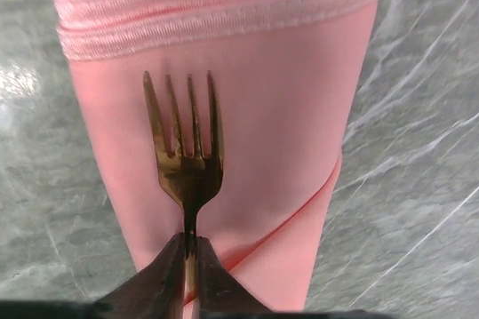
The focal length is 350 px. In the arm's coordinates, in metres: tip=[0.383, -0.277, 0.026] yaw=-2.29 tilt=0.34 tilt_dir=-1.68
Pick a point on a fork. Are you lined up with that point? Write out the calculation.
Fork: at (191, 173)
Going straight down, the gripper lands at: (185, 223)
Gap right in the picture ≈ 0.000 m
Gap up in the picture ≈ 0.035 m
Picture right, in the arm's axes = (cos(yaw), sin(yaw)) = (cos(-2.29), sin(-2.29)) = (-0.659, -0.752)
Picture up, in the arm's axes = (-sin(yaw), cos(yaw)) = (0.752, -0.659)
Move = gap right × picture right + gap up × picture up = 0.000 × (-0.659, -0.752) + 0.035 × (0.752, -0.659) = (0.026, -0.023) m
Goal = tip + move = (0.383, -0.277) + (0.026, -0.023) = (0.409, -0.300) m
Distance to move = √(0.026² + (-0.023)²) = 0.035 m
Lined up (within 0.02 m)? 0.035 ≥ 0.02, so no
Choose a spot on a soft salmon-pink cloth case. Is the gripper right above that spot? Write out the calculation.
Soft salmon-pink cloth case: at (282, 47)
Going straight down, the gripper lands at: (185, 223)
Gap right in the picture ≈ 0.033 m
Gap up in the picture ≈ 0.075 m
Picture right, in the arm's axes = (cos(yaw), sin(yaw)) = (cos(-2.29), sin(-2.29)) = (-0.659, -0.752)
Picture up, in the arm's axes = (-sin(yaw), cos(yaw)) = (0.752, -0.659)
Move = gap right × picture right + gap up × picture up = 0.033 × (-0.659, -0.752) + 0.075 × (0.752, -0.659) = (0.035, -0.074) m
Goal = tip + move = (0.383, -0.277) + (0.035, -0.074) = (0.418, -0.351) m
Distance to move = √(0.035² + (-0.074)²) = 0.082 m
Lined up (within 0.02 m)? 0.082 ≥ 0.02, so no
